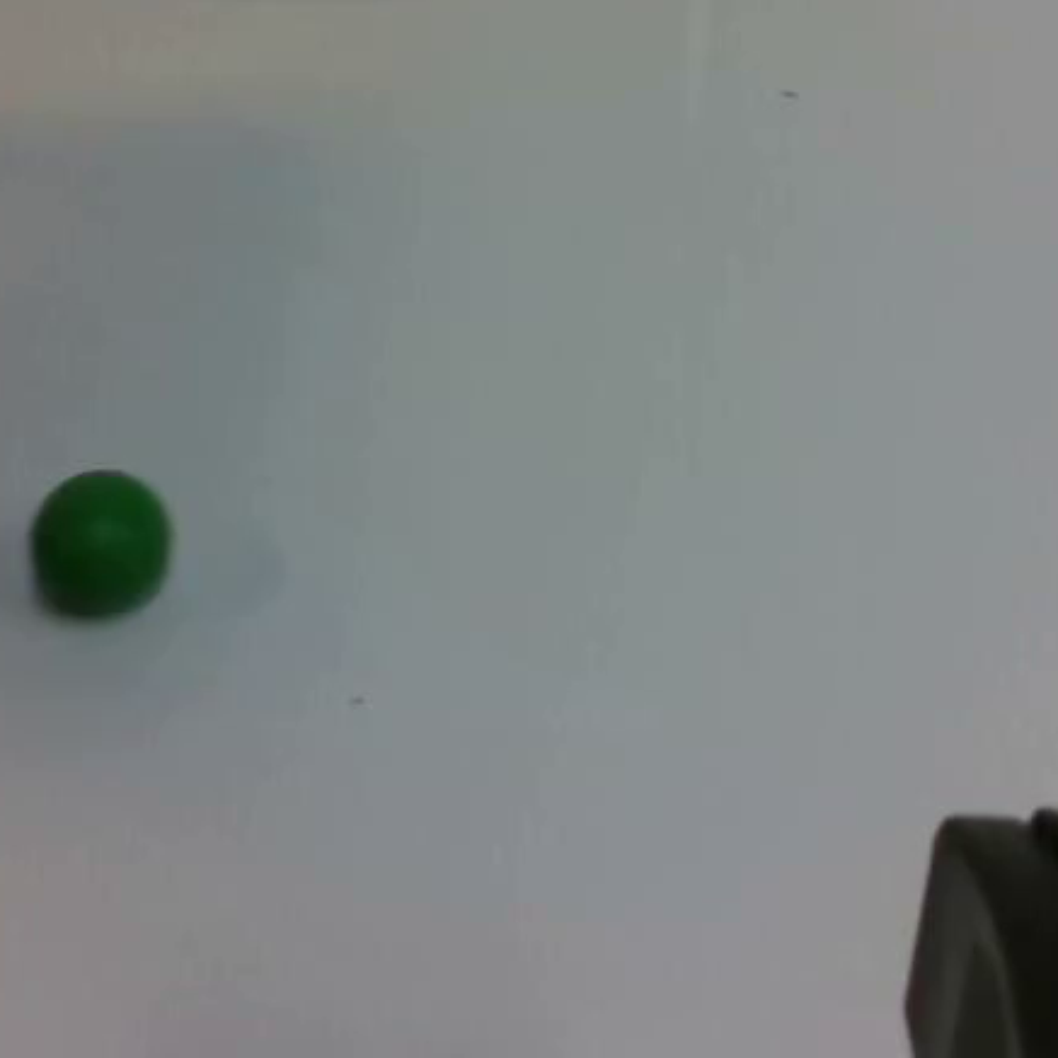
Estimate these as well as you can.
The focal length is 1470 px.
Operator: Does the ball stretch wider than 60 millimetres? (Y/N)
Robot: N
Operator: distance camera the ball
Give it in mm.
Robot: Approximately 449 millimetres
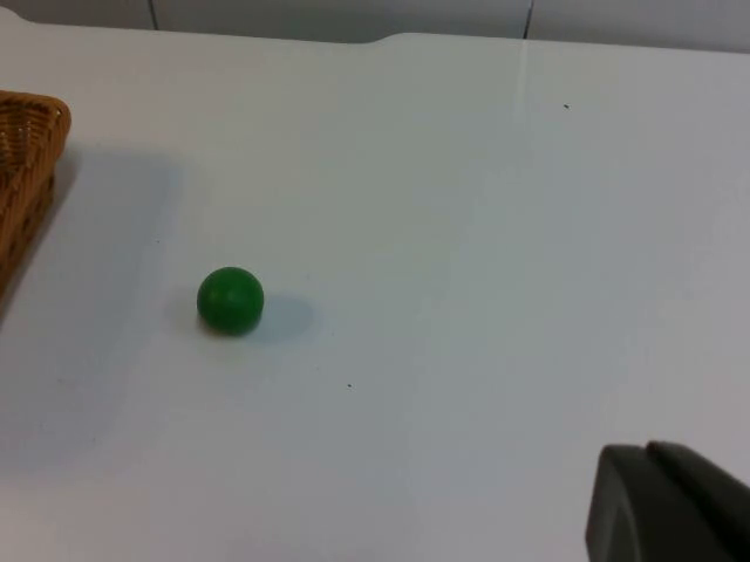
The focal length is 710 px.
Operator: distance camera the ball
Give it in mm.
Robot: Approximately 453 millimetres
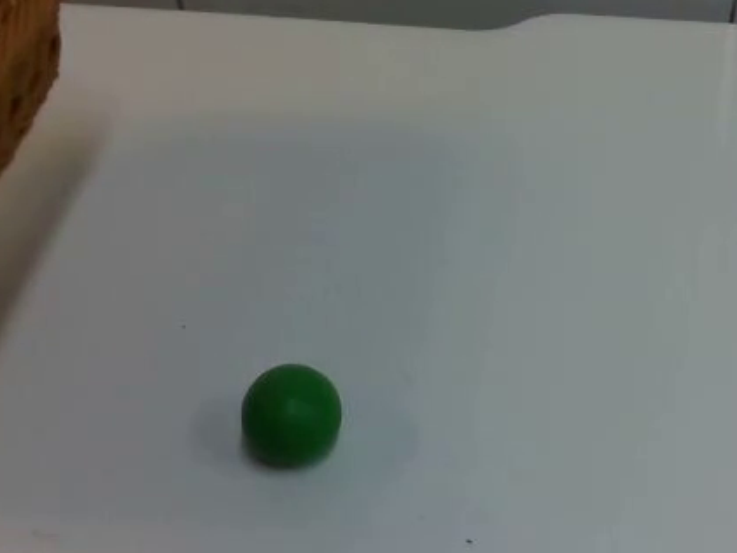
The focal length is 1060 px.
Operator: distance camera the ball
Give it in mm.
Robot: Approximately 453 millimetres
